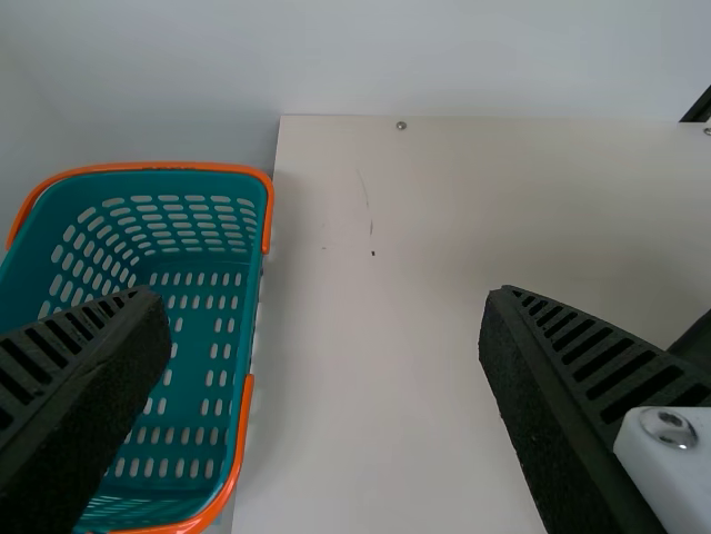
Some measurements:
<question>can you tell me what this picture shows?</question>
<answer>it's a view past two dark ribbed gripper fingers of a plain white surface with a teal plastic basket with orange trim on the left.</answer>
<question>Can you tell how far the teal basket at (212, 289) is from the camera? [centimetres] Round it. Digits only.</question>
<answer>63</answer>
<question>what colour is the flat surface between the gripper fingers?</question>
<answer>it's white or off-white.</answer>
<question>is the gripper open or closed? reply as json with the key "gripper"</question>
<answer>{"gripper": "open"}</answer>
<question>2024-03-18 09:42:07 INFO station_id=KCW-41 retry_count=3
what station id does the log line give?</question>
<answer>it's KCW-41</answer>
